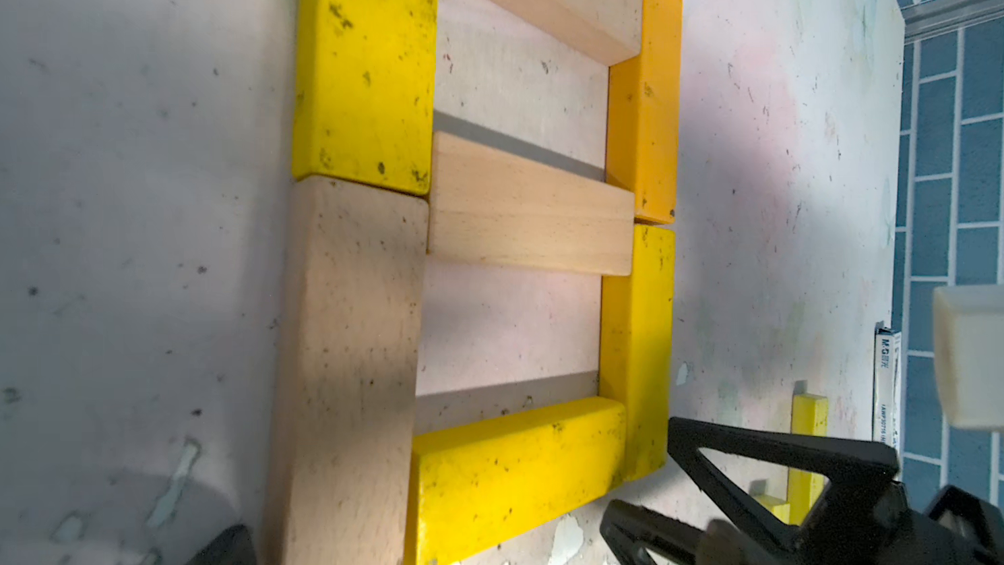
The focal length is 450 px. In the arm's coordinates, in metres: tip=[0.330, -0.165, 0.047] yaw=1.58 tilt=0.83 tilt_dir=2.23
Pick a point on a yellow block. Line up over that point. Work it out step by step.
Yellow block: pixel (511, 471)
Going straight down, the gripper lands at: (419, 491)
Offset right in the image: about 0.031 m
Offset up in the image: about -0.003 m
Image right, in the arm's axes = (cos(yaw), sin(yaw)) = (cos(1.58), sin(1.58)) = (-0.009, 1.000)
Image up, in the arm's axes = (-sin(yaw), cos(yaw)) = (-1.000, -0.009)
Move = offset right * image right + offset up * image up = 0.031 * (-0.009, 1.000) + (-0.003) * (-1.000, -0.009) = (0.003, 0.031) m
Target = tip + move = (0.330, -0.165) + (0.003, 0.031) = (0.333, -0.134) m
Length of the move = sqrt(0.003^2 + 0.031^2) = 0.031 m
Lined up before moving (within 0.02 m)? 0.031 >= 0.02, so no
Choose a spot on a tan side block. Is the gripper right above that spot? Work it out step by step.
Tan side block: pixel (354, 257)
Going straight down, the gripper lands at: (419, 491)
Offset right in the image: about -0.018 m
Offset up in the image: about 0.053 m
Image right, in the arm's axes = (cos(yaw), sin(yaw)) = (cos(1.58), sin(1.58)) = (-0.009, 1.000)
Image up, in the arm's axes = (-sin(yaw), cos(yaw)) = (-1.000, -0.009)
Move = offset right * image right + offset up * image up = -0.018 * (-0.009, 1.000) + 0.053 * (-1.000, -0.009) = (-0.053, -0.018) m
Target = tip + move = (0.330, -0.165) + (-0.053, -0.018) = (0.277, -0.183) m
Length of the move = sqrt((-0.053)^2 + (-0.018)^2) = 0.056 m
Lined up (within 0.02 m)? 0.056 >= 0.02, so no
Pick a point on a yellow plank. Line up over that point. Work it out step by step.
Yellow plank: pixel (641, 81)
Going straight down, the gripper lands at: (419, 491)
Offset right in the image: about 0.095 m
Offset up in the image: about 0.116 m
Image right, in the arm's axes = (cos(yaw), sin(yaw)) = (cos(1.58), sin(1.58)) = (-0.009, 1.000)
Image up, in the arm's axes = (-sin(yaw), cos(yaw)) = (-1.000, -0.009)
Move = offset right * image right + offset up * image up = 0.095 * (-0.009, 1.000) + 0.116 * (-1.000, -0.009) = (-0.117, 0.094) m
Target = tip + move = (0.330, -0.165) + (-0.117, 0.094) = (0.213, -0.071) m
Length of the move = sqrt((-0.117)^2 + 0.094^2) = 0.150 m
Lined up before moving (within 0.02 m)? 0.150 >= 0.02, so no
